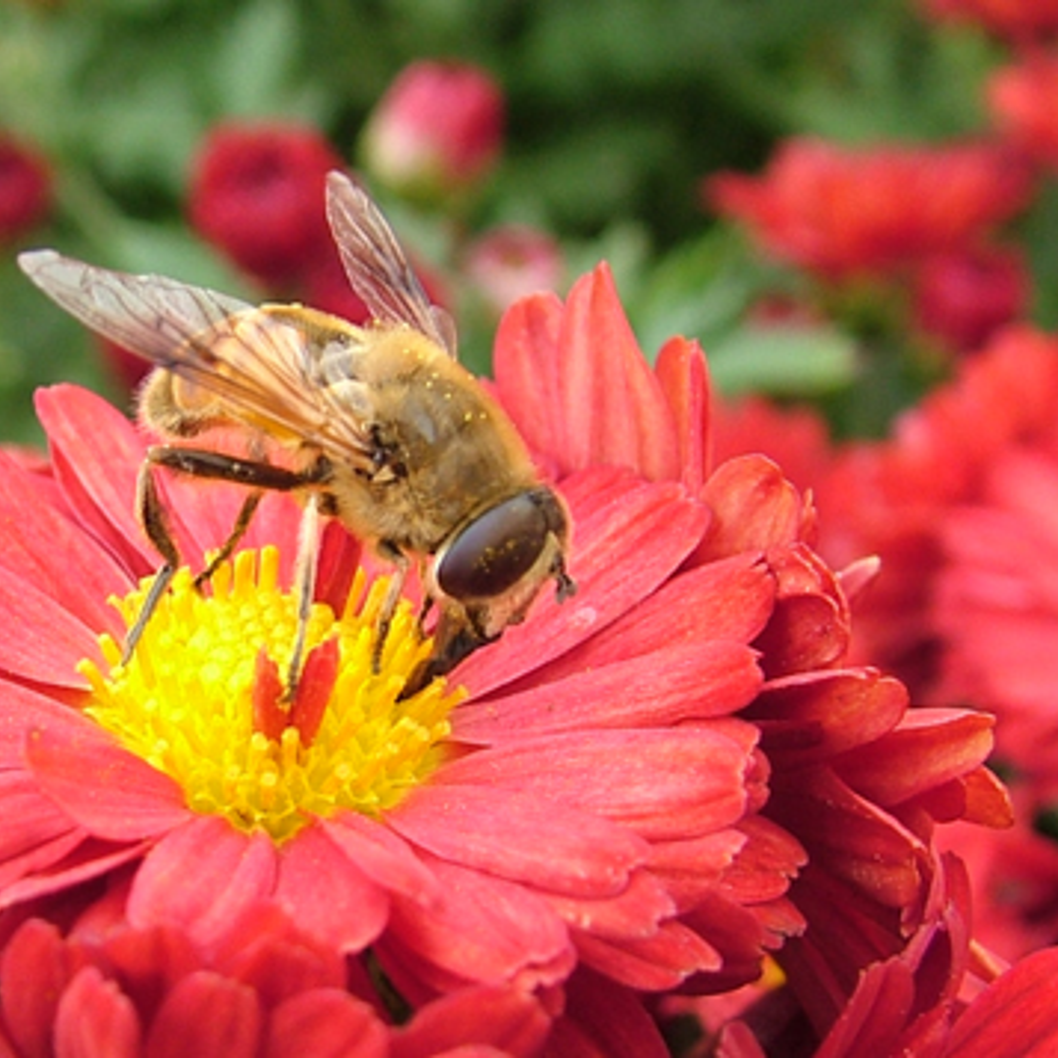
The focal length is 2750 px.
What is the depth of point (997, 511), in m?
0.231
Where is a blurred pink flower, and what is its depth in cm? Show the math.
Pixel: (872, 203)
Edge pixels: (718, 211), (1029, 194)
Size in pixels = sqrt((1029 - 718)^2 + (211 - 194)^2) = 311 px
True size ≈ 3.3 cm
Depth = focal length * true size / size in pixels = 2750 * 3.3 / 311 = 29.2 cm
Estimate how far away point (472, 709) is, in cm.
15.6
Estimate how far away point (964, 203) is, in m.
0.294
